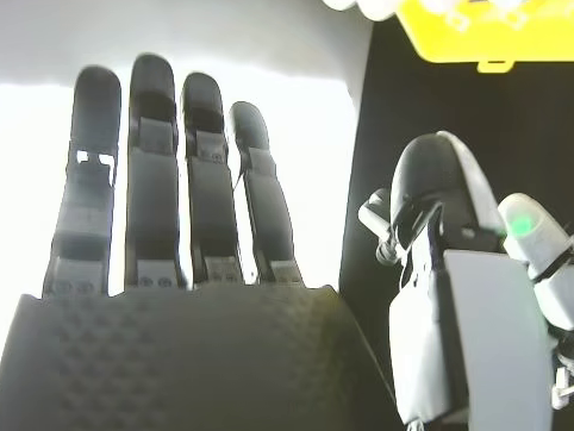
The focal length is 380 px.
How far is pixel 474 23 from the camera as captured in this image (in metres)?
0.320

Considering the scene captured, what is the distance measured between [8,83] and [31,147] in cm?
4.9

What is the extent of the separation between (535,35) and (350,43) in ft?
0.797

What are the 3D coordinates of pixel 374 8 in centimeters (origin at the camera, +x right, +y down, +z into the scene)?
(6.0, -14.1, 27.1)

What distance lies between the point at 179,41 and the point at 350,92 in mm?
225

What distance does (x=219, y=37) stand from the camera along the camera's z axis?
392mm

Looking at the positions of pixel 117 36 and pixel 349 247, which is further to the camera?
pixel 349 247

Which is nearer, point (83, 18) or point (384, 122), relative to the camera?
point (83, 18)

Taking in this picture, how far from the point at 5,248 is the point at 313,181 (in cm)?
32.8

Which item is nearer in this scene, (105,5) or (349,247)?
(105,5)

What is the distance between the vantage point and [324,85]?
1.565 feet

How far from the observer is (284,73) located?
0.442 m

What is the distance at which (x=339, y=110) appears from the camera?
496mm

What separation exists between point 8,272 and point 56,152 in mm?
107

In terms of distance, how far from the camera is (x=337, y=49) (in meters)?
0.485

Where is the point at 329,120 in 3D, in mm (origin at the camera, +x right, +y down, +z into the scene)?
(53, -116, 487)

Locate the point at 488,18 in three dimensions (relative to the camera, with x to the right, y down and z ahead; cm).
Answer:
(16.1, -15.7, 31.0)

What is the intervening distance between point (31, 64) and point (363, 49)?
37.6cm

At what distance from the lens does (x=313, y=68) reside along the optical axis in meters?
0.466

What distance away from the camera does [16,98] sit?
0.983ft

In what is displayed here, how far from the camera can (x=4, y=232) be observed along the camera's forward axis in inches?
11.87
